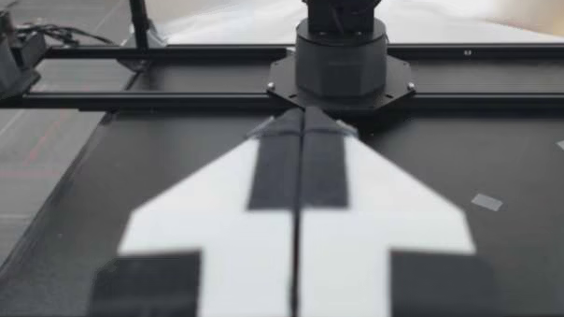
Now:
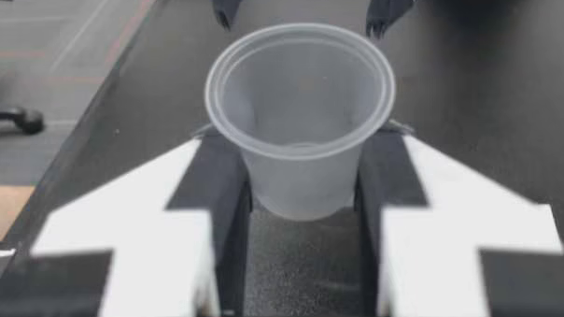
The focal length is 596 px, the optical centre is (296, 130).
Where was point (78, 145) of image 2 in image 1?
[30, 243]
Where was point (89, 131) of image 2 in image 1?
[39, 233]
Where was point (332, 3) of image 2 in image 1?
[231, 143]
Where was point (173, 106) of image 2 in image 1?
[104, 217]
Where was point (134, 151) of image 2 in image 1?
[74, 249]
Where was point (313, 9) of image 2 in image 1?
[216, 147]
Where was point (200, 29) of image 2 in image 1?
[129, 157]
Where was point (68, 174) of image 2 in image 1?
[23, 265]
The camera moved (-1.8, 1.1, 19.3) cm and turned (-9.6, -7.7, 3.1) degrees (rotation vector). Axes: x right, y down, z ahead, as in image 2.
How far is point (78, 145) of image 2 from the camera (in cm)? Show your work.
In image 1: (30, 243)
Lens distortion: small
Without the rotation = (30, 243) rotated by (9.6, 7.7, -3.1) degrees = (128, 150)
Shift in x = 128 − 78 = 50 px
Pixels from centre = 128 − 296 = -168 px
Depth = (focal length × move right − pixels from centre × move ahead) / shift = (596 × (-1.8) − (-168) × 19.3) / 50 = (-1072.8 − (-3242.4)) / 50 = 2169.6 / 50 = 43.4 cm
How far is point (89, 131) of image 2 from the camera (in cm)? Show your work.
In image 1: (39, 233)
Lens distortion: small
Without the rotation = (39, 233) rotated by (9.6, 7.7, -3.1) degrees = (135, 140)
Shift in x = 135 − 89 = 46 px
Pixels from centre = 135 − 296 = -161 px
Depth = (focal length × move right − pixels from centre × move ahead) / shift = (596 × (-1.8) − (-161) × 19.3) / 46 = (-1072.8 − (-3107.3)) / 46 = 2034.5 / 46 = 44.2 cm
